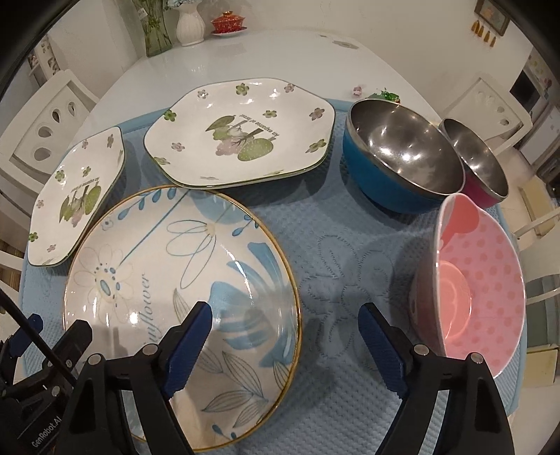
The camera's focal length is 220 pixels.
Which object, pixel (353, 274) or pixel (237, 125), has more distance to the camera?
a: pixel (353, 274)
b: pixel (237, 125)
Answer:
b
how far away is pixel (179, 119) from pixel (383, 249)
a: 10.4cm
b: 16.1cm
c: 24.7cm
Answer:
c
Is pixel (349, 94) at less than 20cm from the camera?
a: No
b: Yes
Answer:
a
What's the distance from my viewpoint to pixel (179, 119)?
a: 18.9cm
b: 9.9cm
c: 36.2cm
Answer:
a
